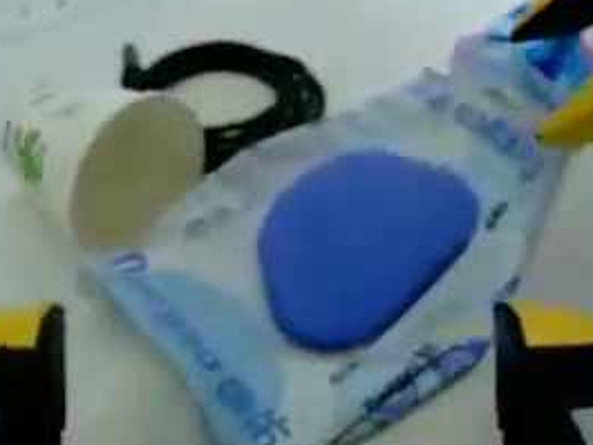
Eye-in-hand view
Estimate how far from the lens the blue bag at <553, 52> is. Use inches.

10.7 in

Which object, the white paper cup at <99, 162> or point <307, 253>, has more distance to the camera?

Point <307, 253>

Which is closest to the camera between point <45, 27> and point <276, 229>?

Point <276, 229>

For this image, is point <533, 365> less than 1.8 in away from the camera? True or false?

False

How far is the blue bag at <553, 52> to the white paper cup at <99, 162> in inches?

11.2 in

